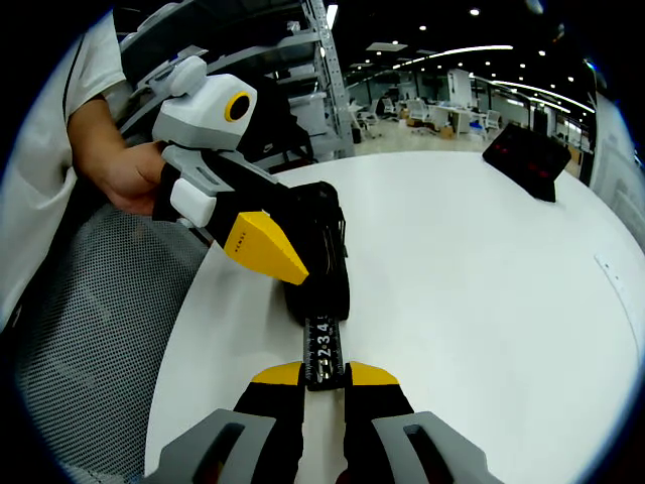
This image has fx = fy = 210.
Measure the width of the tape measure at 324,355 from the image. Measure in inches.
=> 0.9in.
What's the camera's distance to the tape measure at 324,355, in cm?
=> 11.9cm.
